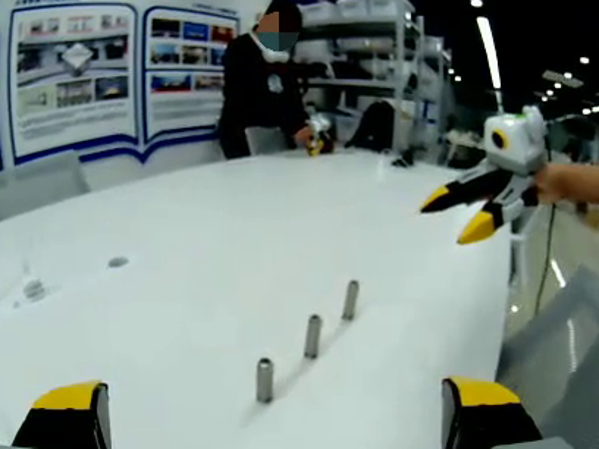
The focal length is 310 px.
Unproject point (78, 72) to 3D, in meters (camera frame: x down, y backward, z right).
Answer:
(-1.049, -1.505, -1.435)

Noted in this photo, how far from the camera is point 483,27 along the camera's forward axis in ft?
10.85

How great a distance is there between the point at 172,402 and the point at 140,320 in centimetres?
14.8

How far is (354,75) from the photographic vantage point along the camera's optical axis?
232.6 centimetres

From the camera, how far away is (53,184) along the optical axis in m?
0.84

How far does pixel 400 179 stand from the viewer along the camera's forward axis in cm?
120.7

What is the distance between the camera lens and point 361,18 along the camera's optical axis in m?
2.11

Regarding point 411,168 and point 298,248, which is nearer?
point 298,248

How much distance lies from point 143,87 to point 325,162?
5.064 feet

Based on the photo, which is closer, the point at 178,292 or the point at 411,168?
the point at 178,292

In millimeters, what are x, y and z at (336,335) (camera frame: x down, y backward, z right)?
(139, -375, 49)

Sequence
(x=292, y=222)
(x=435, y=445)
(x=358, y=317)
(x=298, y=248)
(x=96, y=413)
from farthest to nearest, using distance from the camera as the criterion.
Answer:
1. (x=292, y=222)
2. (x=298, y=248)
3. (x=358, y=317)
4. (x=435, y=445)
5. (x=96, y=413)

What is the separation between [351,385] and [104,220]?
689 millimetres

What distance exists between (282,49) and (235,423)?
5.241 feet

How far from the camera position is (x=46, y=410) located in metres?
0.06

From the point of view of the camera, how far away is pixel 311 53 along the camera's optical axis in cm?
321.1

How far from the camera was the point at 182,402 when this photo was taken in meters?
0.26

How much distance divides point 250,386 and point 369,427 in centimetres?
13.0

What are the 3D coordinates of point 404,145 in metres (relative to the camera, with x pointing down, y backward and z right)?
(-0.605, -2.256, 0.814)

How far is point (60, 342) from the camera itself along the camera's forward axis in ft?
0.96

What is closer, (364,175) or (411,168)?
(364,175)

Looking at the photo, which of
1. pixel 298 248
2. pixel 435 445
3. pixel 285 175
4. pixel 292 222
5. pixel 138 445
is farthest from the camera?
pixel 285 175

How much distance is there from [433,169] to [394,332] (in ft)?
4.38
